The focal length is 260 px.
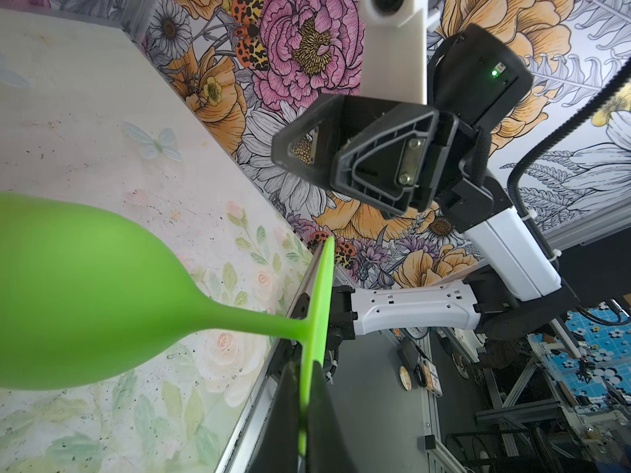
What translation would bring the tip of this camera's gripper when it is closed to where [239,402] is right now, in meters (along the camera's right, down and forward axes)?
(-0.110, 0.186, 0.310)

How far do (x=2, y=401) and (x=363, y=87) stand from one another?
414mm

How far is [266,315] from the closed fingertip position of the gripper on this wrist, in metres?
0.025

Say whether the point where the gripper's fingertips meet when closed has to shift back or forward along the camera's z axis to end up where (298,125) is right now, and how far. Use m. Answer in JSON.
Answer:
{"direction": "forward", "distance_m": 0.063}

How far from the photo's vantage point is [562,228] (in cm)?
63.1

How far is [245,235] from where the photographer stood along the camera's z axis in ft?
1.899

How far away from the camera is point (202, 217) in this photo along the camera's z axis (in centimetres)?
51.6

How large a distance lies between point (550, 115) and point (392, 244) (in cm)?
41.0

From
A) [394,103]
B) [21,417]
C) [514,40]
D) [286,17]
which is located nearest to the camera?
[394,103]

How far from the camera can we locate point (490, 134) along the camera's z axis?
0.810 feet

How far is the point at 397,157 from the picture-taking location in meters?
0.170

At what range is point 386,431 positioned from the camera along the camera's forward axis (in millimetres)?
622

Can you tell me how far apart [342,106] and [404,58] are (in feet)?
0.156

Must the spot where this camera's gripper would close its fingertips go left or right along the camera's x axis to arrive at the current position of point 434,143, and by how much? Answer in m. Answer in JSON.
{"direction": "right", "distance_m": 0.087}

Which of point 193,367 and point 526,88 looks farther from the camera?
point 193,367

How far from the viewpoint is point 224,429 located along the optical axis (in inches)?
14.65

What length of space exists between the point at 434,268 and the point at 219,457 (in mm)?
635

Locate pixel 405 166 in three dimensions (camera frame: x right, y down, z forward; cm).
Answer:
(5.8, -4.3, 17.6)

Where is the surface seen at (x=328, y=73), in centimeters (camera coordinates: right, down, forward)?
(2.9, -35.3, 60.4)

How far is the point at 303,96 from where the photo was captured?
2.098 feet

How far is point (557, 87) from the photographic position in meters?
0.521

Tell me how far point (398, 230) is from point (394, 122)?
0.609 meters

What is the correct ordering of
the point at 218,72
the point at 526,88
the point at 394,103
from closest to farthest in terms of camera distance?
the point at 394,103 < the point at 526,88 < the point at 218,72

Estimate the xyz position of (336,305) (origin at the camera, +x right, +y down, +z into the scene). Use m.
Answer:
(0.034, 0.109, 0.460)

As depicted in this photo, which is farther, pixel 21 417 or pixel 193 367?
pixel 193 367

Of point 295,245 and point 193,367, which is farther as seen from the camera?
point 295,245

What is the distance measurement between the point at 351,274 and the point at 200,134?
0.558 meters
